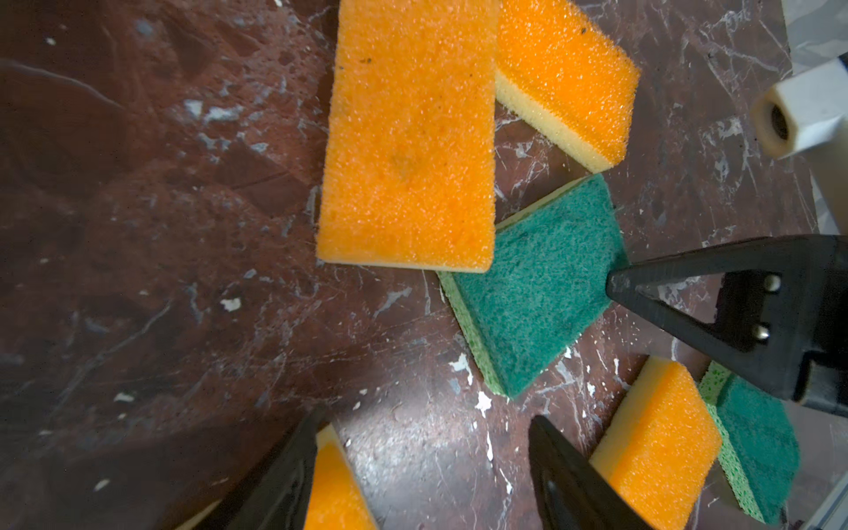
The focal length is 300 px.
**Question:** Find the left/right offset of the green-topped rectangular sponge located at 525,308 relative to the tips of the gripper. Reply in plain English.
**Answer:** Probably 2.1 inches right.

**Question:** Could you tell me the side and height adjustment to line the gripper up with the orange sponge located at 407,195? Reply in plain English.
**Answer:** I'd say 0.2 inches left and 2.2 inches up.

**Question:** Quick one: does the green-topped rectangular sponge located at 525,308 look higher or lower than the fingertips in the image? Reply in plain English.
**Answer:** In the image, the green-topped rectangular sponge located at 525,308 appears higher than the fingertips.

